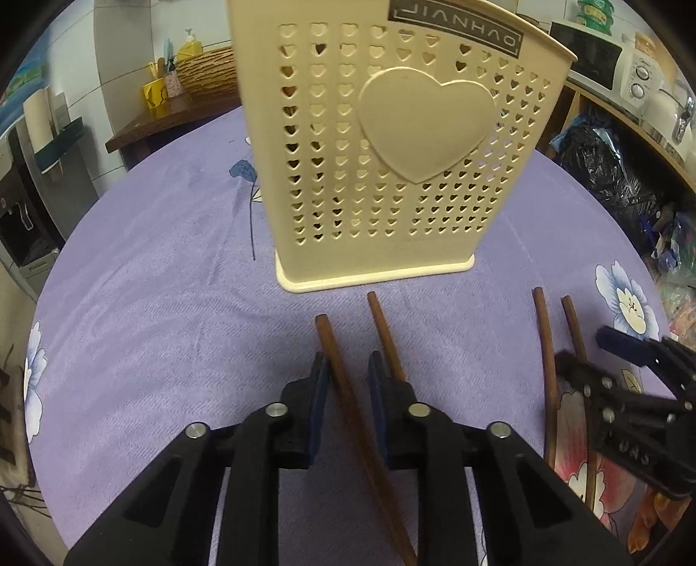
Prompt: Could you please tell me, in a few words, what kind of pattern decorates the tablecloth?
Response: A floral pattern

Prompt: ok so the point at (128, 302) and the point at (406, 475), which one is further away from the camera in this shot
Tell me briefly.
Response: The point at (128, 302) is the farther one.

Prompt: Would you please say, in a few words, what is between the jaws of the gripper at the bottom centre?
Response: A brown wooden stick

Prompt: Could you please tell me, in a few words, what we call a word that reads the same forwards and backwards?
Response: A palindrome

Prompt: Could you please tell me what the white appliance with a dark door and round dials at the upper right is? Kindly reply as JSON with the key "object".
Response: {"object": "microwave oven"}

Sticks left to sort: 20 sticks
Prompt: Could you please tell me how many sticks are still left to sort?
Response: There are 20 sticks left to sort.

